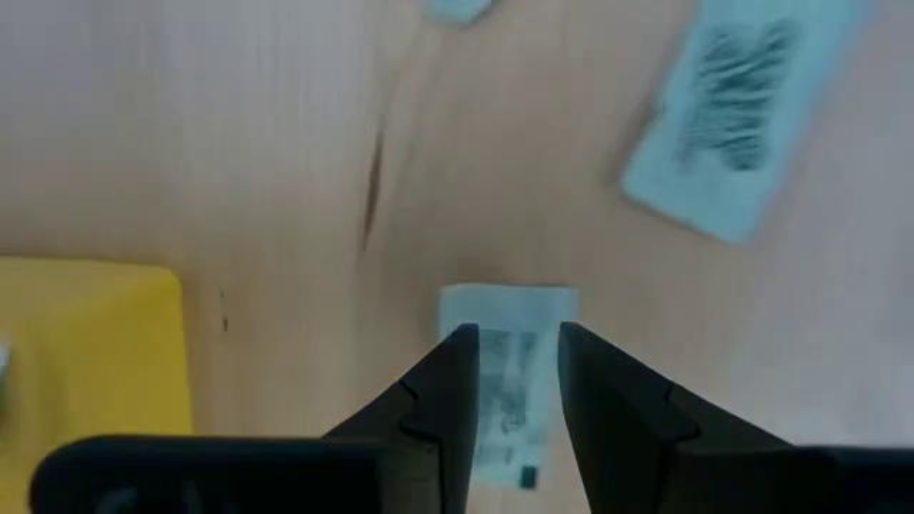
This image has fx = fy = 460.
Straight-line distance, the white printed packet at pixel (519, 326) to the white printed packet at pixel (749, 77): 81 millimeters.
